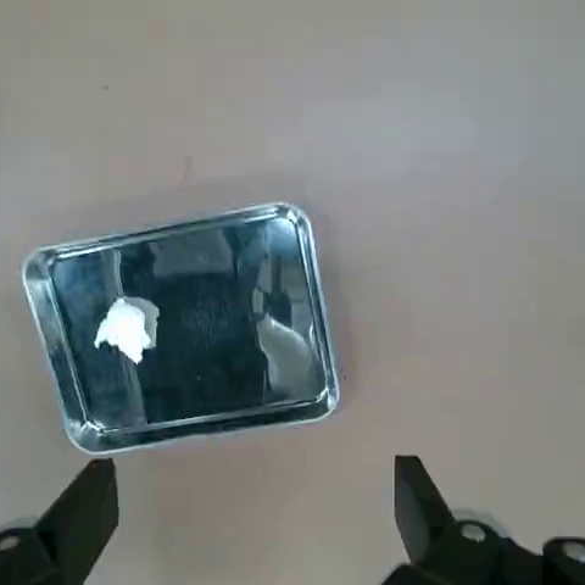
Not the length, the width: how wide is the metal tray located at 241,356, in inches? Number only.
10.5
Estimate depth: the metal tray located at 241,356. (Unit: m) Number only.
0.444
